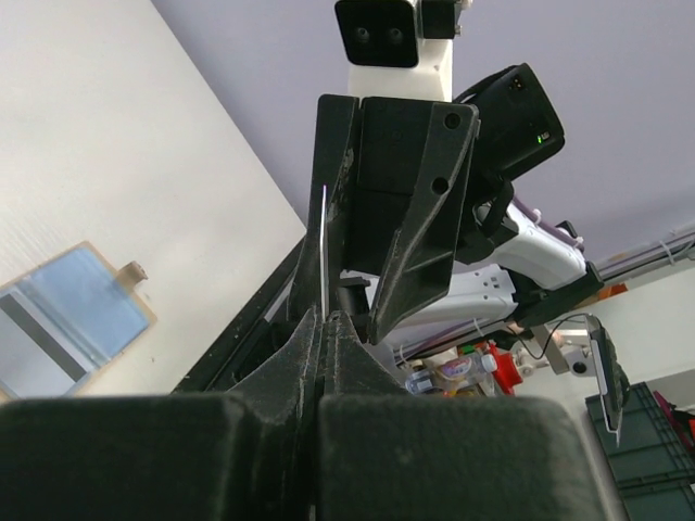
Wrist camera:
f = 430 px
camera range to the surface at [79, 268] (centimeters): 38.4
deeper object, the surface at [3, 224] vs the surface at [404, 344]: surface at [404, 344]
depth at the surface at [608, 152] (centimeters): 66.7
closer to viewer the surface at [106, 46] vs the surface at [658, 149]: surface at [106, 46]
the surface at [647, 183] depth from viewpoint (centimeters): 67.5
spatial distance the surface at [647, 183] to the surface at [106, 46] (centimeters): 82.0
